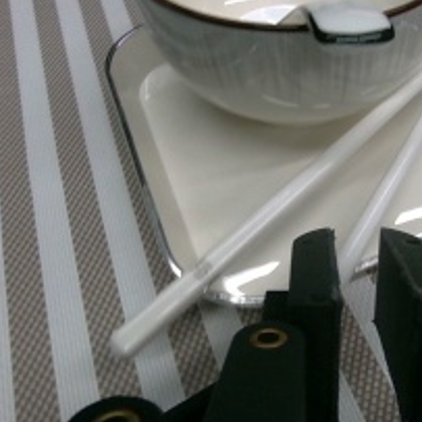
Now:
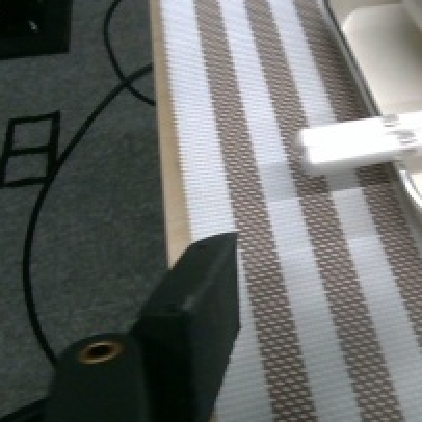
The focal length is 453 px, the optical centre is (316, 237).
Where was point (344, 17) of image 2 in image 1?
[139, 83]
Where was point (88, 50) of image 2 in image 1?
hidden
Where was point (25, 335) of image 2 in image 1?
out of view
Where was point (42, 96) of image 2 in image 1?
out of view
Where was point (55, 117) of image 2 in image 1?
out of view
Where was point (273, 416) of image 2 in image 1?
out of view
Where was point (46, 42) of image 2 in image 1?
out of view
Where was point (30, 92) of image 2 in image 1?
out of view
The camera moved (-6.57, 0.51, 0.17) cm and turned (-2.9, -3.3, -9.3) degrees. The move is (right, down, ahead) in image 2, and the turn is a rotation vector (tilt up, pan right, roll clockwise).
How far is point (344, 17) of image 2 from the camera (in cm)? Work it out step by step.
Match in image 1: (139, 83)
Lens distortion: small
Without the rotation = (139, 83) rotated by (2.9, 3.3, 9.3) degrees = (194, 36)
Disparity in x = 194 - 344 = -150 px
Pixels from centre = 194 - 316 = -122 px
Depth = (focal length · move right - pixels from centre · move ahead) / disparity = (453 · (-6.57) - (-122) · 0.17) / (-150) = (-2976.21 - (-20.74)) / (-150) = -2955.47 / (-150) = 19.7 cm
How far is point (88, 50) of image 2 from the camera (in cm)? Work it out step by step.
Match in image 1: hidden, so can't triangulate
Depth ≈ 117.8 cm
